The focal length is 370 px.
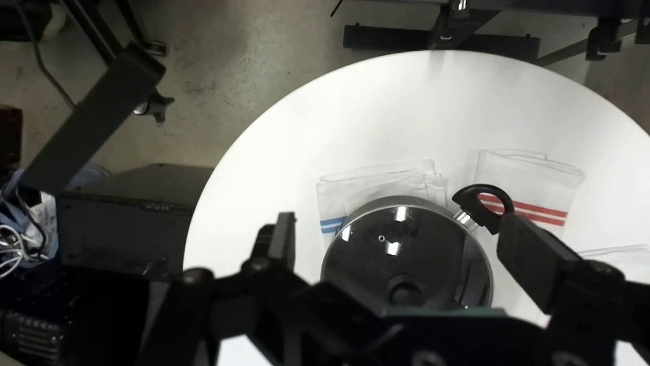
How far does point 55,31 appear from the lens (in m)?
1.241

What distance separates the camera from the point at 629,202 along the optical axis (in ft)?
1.924

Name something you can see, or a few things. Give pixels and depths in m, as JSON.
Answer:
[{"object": "lid", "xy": [416, 236], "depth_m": 0.541}, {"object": "knob", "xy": [406, 293], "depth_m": 0.503}]

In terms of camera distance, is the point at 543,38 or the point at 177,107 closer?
the point at 543,38

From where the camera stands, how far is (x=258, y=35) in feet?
5.032

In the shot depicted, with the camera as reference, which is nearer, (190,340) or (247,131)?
(190,340)

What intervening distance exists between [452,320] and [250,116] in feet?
5.192

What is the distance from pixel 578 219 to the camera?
60.4 cm

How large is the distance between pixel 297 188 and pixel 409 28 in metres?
1.027

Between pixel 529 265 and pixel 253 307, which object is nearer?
pixel 253 307

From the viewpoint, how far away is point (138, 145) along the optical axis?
1.707 metres

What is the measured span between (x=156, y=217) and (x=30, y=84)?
127.0 cm

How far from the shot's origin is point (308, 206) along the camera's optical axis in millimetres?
681

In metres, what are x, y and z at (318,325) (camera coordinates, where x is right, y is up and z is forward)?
(-0.002, -0.033, 0.086)

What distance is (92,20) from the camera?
15.93 inches

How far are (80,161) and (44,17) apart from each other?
1.171 meters

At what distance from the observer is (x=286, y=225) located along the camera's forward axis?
144 millimetres

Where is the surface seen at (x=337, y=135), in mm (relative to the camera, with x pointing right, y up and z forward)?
(19, 85, 645)
